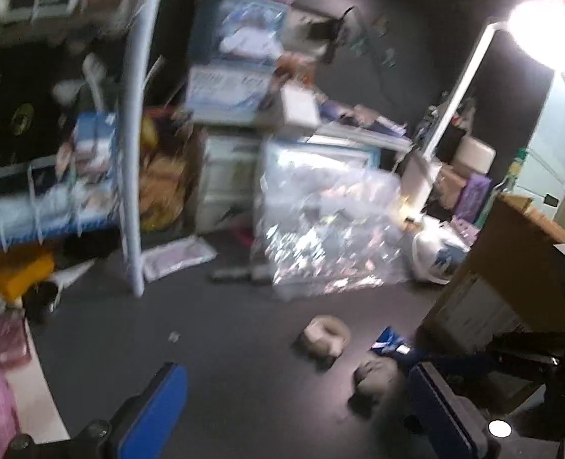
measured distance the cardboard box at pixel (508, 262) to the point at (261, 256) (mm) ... 249
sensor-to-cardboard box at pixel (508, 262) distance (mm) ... 225
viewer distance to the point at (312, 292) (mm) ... 331
